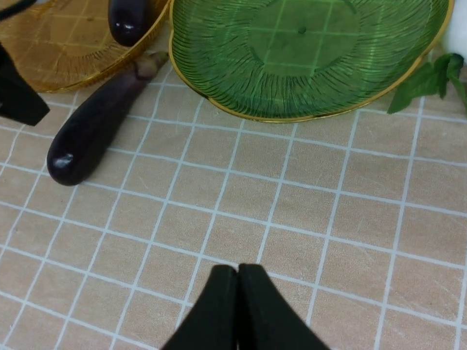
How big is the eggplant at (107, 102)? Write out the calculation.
Actual size ≈ 14.2 cm
Edges: (56, 181), (136, 60)
Apparent size = sqrt((136 - 56)^2 + (181 - 60)^2) = 145 px
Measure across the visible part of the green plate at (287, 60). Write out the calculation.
Actual size ≈ 20.4 cm
Edges: (171, 61), (421, 61)
Apparent size = 421 - 171 = 250 px
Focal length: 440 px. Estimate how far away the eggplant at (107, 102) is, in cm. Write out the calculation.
Depth = focal length * actual size / apparent size = 440 * 14.2 / 145 = 43.1 cm
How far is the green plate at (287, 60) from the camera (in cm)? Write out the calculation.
Depth = focal length * actual size / apparent size = 440 * 20.4 / 250 = 35.9 cm
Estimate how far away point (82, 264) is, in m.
0.389
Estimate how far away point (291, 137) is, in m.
0.364
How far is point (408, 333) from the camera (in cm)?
29.4
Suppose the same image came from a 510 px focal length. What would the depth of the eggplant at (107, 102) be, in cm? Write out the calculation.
Depth = focal length * actual size / apparent size = 510 * 14.2 / 145 = 49.9 cm
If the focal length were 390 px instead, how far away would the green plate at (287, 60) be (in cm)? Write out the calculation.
Depth = focal length * actual size / apparent size = 390 * 20.4 / 250 = 31.8 cm
